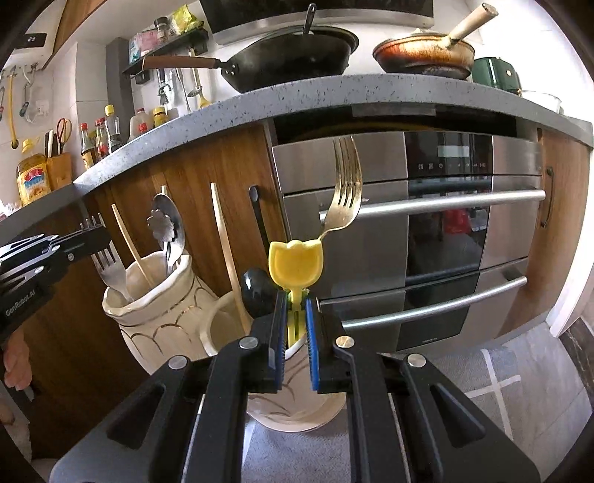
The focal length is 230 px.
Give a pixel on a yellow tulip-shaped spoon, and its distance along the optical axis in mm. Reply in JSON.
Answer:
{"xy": [295, 268], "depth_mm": 146}

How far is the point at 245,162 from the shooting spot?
321 millimetres

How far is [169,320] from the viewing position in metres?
0.13

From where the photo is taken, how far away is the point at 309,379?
12.1cm

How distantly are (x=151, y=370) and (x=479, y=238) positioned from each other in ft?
1.75

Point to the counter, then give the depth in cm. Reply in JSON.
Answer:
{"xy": [334, 93], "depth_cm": 24.3}

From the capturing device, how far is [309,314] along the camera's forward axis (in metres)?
0.10

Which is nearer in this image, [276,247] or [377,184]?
[276,247]

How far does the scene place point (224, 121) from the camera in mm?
267

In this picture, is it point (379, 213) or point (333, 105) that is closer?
point (333, 105)

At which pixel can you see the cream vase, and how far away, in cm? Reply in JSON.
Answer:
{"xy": [149, 308], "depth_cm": 11.4}

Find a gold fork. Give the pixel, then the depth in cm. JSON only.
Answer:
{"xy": [346, 186], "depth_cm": 14.0}

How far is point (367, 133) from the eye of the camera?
289mm

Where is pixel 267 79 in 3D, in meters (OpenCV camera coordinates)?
(-0.061, -0.376, 0.425)

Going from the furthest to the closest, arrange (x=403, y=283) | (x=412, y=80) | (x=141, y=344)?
(x=403, y=283) > (x=412, y=80) > (x=141, y=344)

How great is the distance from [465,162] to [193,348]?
0.44 m

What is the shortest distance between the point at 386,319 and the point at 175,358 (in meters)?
0.39

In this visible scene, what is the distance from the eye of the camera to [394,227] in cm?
35.1

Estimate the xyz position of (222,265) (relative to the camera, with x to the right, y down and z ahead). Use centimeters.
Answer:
(-13.3, 4.1, 40.6)

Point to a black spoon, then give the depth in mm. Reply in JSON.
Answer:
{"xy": [258, 292], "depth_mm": 155}

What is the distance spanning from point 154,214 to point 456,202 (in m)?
0.37

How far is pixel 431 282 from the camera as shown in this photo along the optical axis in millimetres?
397
